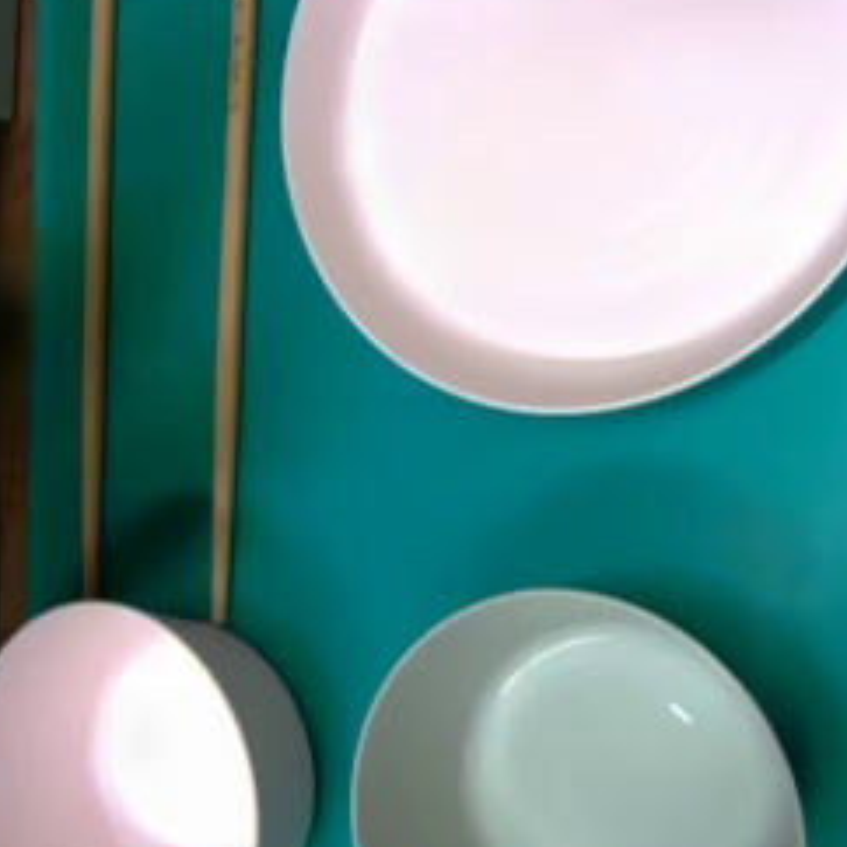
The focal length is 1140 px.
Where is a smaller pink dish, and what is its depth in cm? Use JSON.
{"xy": [138, 761], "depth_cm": 38.3}
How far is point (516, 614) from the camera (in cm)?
30.8
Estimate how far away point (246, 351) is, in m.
0.378
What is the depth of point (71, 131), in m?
0.402
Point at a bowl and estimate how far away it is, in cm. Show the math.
Location: (572, 789)
Edge pixels: (355, 834), (803, 834)
Size in the image = 803 - 355 = 448 px
Physical size ~ 11.9 cm
Depth = focal length * physical size / size in the image = 1140 * 11.9 / 448 = 30.3 cm
